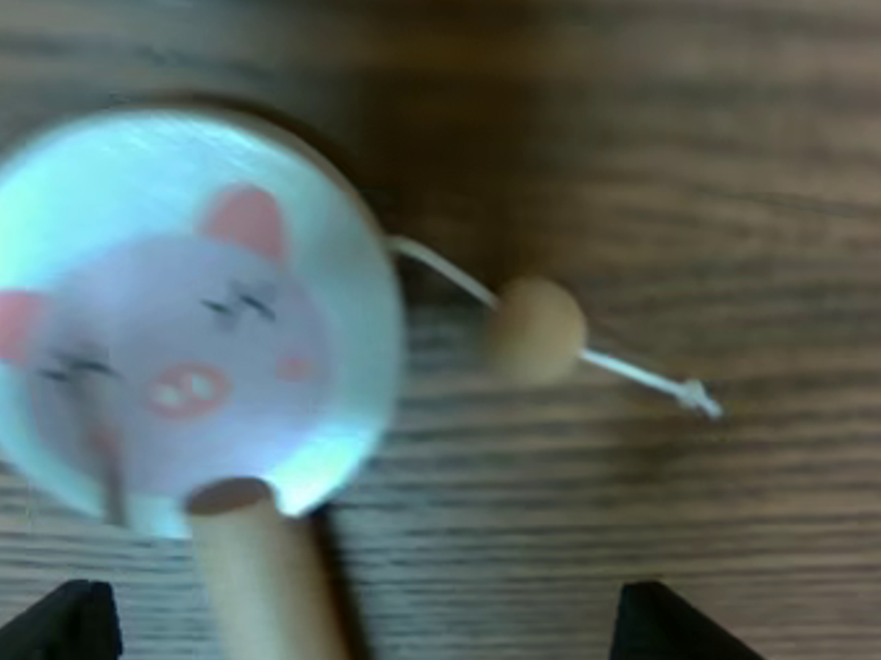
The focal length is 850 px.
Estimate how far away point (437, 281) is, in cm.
9.9
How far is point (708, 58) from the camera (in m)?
0.089
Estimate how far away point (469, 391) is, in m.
0.105
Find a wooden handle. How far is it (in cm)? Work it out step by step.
Pixel: (258, 559)
Opposite edges: (229, 659), (336, 627)
Size in pixels = √((336 - 229)² + (659 - 627)²) = 112 px
True size ≈ 1.4 cm
Distance from the camera = focal length × true size / size in pixels = 850 × 1.4 / 112 = 10.6 cm
